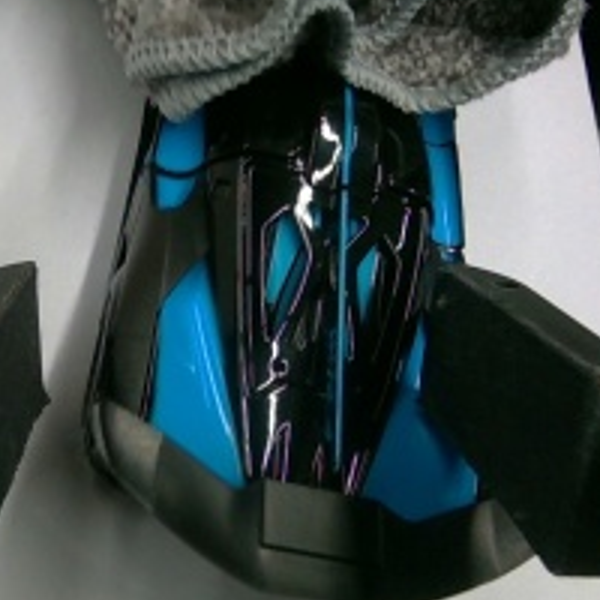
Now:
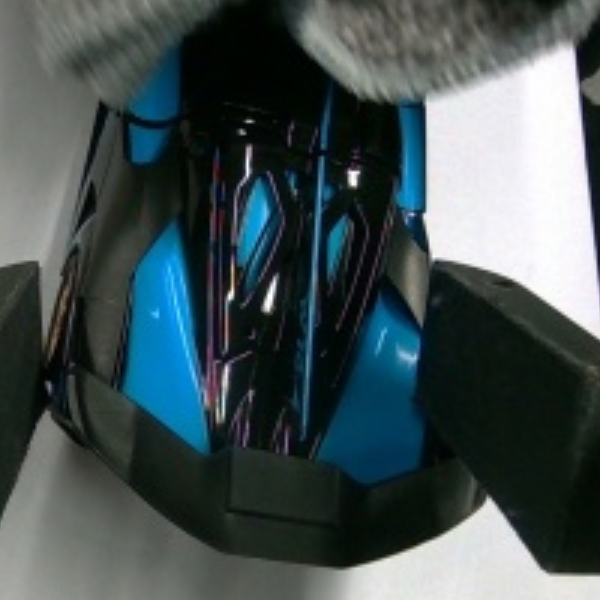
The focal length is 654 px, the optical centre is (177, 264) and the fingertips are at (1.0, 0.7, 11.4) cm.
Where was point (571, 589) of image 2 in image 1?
out of view
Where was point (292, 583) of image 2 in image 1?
out of view
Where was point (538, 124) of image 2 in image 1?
[566, 173]
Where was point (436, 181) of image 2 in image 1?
[473, 222]
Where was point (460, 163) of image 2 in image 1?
[495, 207]
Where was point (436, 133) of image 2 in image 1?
[470, 175]
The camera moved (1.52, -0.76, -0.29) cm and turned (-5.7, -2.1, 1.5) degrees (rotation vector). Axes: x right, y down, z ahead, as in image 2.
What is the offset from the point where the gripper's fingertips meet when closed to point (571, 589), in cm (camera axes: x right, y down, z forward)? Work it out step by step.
Match in image 1: out of view, so can't triangulate
Estimated depth: about 12.7 cm
Right of the camera: about 7.8 cm
Down from the camera: about 6.4 cm
Offset = (right, down, depth) - fingertips = (7.8, 6.4, 12.7) - (1.0, 0.7, 11.4) = (6.8, 5.7, 1.3) cm
Between the fingers? no
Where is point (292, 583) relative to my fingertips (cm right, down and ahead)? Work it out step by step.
Match in image 1: out of view, so can't triangulate
Estimated depth: about 12.0 cm
Right of the camera = (x - centre x) * depth / focal length = (292 - 177) * 12.0 / 654 = 2.1 cm
Down from the camera = (y - centre y) * depth / focal length = (583 - 264) * 12.0 / 654 = 5.9 cm
Offset = (right, down, depth) - fingertips = (2.1, 5.9, 12.0) - (1.0, 0.7, 11.4) = (1.1, 5.2, 0.6) cm
Between the fingers? no
